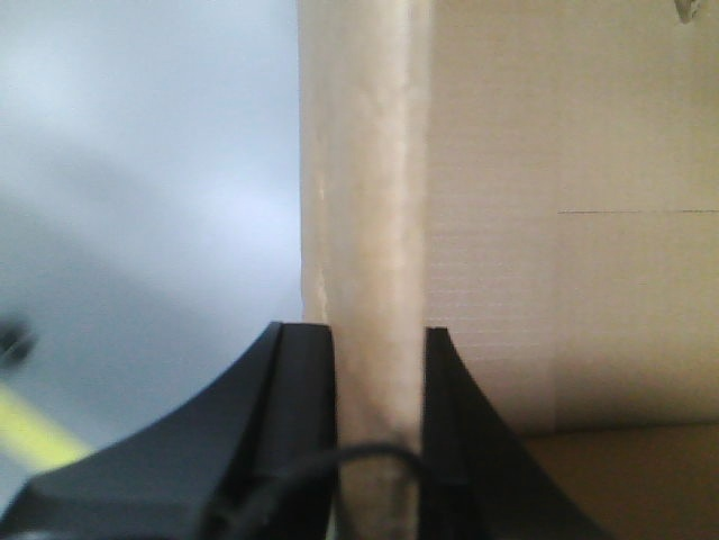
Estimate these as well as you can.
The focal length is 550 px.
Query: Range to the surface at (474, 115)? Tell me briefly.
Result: 30.2 cm or so.
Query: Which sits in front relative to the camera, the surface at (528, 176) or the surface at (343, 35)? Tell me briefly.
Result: The surface at (343, 35), by the look of it.
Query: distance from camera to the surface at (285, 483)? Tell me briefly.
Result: The camera is 7.1 cm from the surface at (285, 483).
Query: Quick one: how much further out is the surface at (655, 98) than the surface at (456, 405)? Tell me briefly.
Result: Around 23.1 cm deeper.
